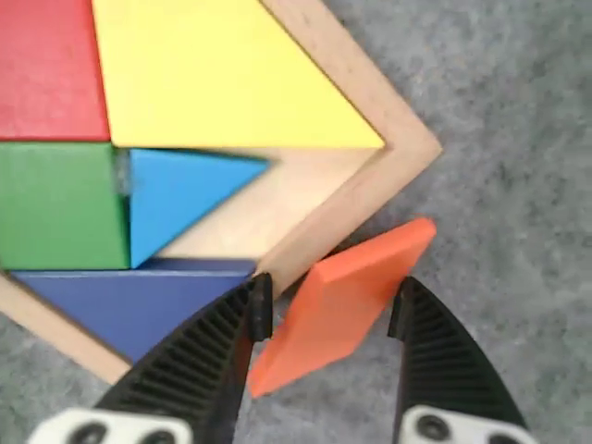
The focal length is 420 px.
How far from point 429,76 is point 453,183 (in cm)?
3.0

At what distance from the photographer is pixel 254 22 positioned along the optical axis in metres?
0.098

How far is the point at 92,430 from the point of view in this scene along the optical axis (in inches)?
2.79

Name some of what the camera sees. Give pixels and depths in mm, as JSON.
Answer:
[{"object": "orange parallelogram", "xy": [361, 267], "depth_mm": 107}, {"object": "light blue triangle", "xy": [176, 190], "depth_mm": 111}, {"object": "square wooden tray", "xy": [398, 139], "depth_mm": 108}, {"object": "yellow triangle", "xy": [223, 75], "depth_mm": 102}]

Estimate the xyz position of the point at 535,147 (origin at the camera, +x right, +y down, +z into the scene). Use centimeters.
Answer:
(6.3, -2.1, 11.6)

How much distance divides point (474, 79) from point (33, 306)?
137mm

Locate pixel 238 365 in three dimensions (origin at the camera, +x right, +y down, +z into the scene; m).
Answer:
(-0.016, 0.034, 0.099)

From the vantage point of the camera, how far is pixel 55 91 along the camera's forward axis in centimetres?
10.1

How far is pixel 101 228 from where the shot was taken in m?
0.113

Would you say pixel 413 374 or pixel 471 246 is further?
pixel 471 246

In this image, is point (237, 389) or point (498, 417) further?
point (237, 389)

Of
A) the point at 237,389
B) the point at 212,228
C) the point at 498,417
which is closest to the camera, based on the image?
the point at 498,417

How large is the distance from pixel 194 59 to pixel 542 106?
9.1 cm

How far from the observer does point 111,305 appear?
0.397ft

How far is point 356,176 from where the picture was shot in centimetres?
11.4

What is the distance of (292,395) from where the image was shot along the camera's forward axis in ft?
0.468

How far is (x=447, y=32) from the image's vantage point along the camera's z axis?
0.105 m

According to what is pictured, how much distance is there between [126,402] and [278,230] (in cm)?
5.8
